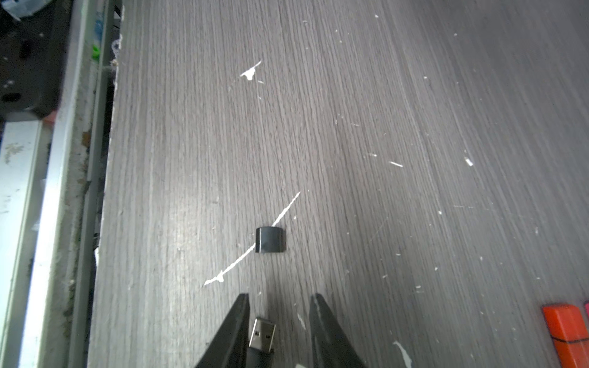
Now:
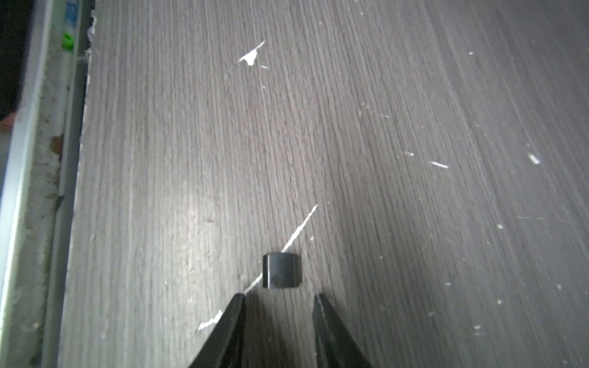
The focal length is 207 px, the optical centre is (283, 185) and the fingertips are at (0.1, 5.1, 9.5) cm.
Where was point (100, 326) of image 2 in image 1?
[126, 281]
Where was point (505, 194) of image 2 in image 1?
[445, 188]
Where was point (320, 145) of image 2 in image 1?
[303, 146]
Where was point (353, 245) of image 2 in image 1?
[326, 223]
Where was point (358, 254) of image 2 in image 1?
[330, 231]
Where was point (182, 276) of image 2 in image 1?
[192, 244]
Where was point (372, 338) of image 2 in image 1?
[339, 293]
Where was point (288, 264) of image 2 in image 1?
[275, 235]
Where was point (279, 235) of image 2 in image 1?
[269, 215]
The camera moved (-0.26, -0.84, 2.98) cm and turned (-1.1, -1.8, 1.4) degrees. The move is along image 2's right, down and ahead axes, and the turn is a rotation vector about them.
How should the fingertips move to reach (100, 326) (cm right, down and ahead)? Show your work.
In image 1: (126, 281)
Lens distortion: small
With the camera's turn undone = (126, 281) rotated by (1.1, 1.8, -1.4) degrees = (140, 278)
Shift in y = 278 - 326 = -48 px
Pixels from centre = 278 - 185 = 93 px
Depth = (focal length * move down - pixels from centre * move ahead) / shift = (207 * (-0.84) - 93 * 2.98) / (-48) = (-173.88 - 277.14) / (-48) = -451.02 / (-48) = 9.4 cm
Right of the camera ~ -8.4 cm
Down from the camera ~ 6.0 cm
Offset = (right, down, depth) - fingertips = (-8.4, 6.0, 9.4) - (0.1, 5.1, 9.5) = (-8.5, 0.9, -0.1) cm
Between the fingers? no
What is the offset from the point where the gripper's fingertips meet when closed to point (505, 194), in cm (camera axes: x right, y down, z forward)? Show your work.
In image 1: (445, 188)
Lens distortion: small
With the camera's turn undone = (445, 188) rotated by (1.1, 1.8, -1.4) degrees = (456, 180)
Shift in x = 456 - 505 = -49 px
Pixels from centre = 456 - 283 = 173 px
Depth = (focal length * move right - pixels from centre * move ahead) / shift = (207 * (-0.26) - 173 * 2.98) / (-49) = (-53.82 - 515.54) / (-49) = -569.36 / (-49) = 11.6 cm
Right of the camera = (x - centre x) * depth / focal length = (505 - 283) * 11.6 / 207 = 12.4 cm
Down from the camera = (y - centre y) * depth / focal length = (194 - 185) * 11.6 / 207 = 0.5 cm
Offset = (right, down, depth) - fingertips = (12.4, 0.5, 11.6) - (0.1, 5.1, 9.5) = (12.3, -4.6, 2.1) cm
Between the fingers? no
